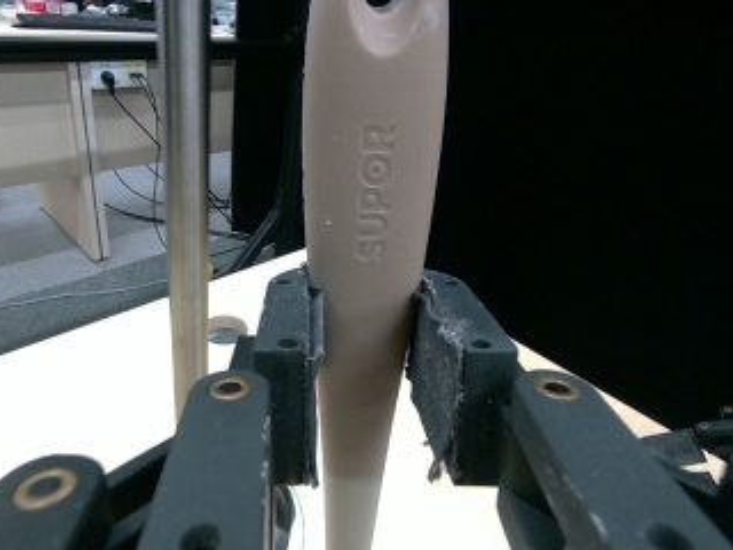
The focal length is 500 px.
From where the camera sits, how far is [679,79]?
694mm

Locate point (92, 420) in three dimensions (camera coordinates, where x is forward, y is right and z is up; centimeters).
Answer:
(38.0, -22.1, -11.8)

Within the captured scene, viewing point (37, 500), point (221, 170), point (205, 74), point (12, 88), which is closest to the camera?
point (37, 500)

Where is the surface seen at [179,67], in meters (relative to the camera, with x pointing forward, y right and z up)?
(0.160, -0.063, 0.070)

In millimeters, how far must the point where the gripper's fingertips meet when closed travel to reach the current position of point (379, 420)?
29

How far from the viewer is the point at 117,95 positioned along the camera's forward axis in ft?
4.82

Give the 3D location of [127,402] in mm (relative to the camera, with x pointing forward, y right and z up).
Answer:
(404, -204, -108)

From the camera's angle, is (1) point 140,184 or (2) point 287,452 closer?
(2) point 287,452

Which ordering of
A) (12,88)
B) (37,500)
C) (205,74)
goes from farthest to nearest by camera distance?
1. (12,88)
2. (205,74)
3. (37,500)

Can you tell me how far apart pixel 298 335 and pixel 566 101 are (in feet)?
2.66

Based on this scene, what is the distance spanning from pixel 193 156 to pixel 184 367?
0.345 ft

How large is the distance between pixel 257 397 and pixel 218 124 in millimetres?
1880

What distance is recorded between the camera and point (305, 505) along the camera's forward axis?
36.0 cm

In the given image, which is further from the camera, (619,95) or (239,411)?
(619,95)

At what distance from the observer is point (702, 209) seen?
71.9cm

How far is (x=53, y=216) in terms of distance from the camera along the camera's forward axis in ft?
6.06

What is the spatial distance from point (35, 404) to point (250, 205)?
1328 mm

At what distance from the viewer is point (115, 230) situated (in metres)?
1.90

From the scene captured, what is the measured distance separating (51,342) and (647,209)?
787 millimetres

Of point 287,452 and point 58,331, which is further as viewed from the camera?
point 58,331

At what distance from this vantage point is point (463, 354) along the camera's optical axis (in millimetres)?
79

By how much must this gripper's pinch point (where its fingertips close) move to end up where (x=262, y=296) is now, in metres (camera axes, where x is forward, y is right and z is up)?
(0.465, -0.124, -0.019)

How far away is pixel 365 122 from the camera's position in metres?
0.08

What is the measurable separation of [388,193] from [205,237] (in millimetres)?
130

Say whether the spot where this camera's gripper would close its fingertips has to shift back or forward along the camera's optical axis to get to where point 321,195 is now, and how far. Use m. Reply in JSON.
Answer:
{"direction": "back", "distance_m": 0.022}

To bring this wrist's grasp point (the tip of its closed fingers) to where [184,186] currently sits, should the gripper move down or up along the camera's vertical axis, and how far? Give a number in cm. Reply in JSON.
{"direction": "up", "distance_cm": 4.0}

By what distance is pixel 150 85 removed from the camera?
1.53 meters
